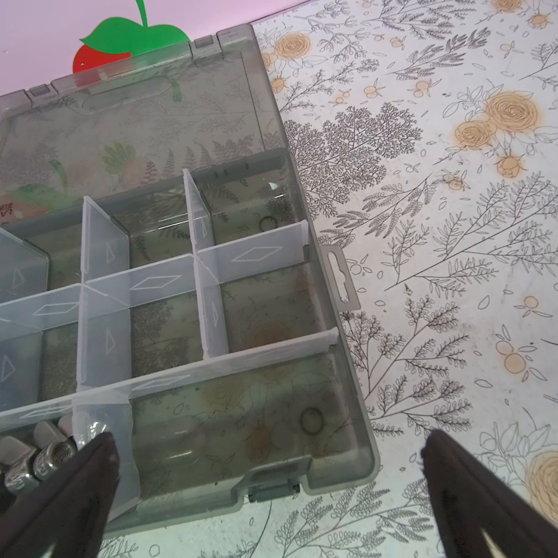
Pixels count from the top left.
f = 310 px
### find the forward offset of the grey organiser box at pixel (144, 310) from the fingertips along the approach axis
I need it in mm.
About 146 millimetres.

### From the wrist camera, does the grey organiser box show up left or right of the gripper?
Left.

